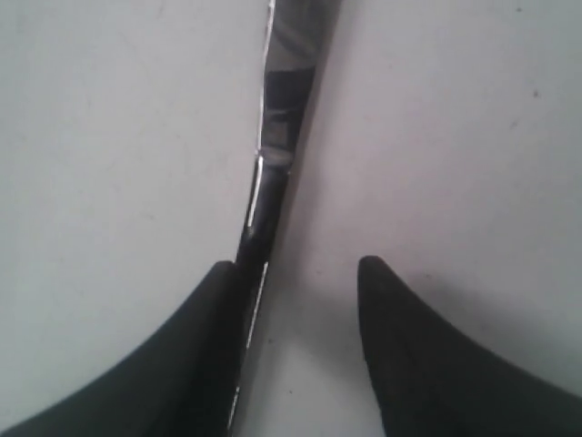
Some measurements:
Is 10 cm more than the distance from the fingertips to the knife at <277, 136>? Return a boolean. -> True
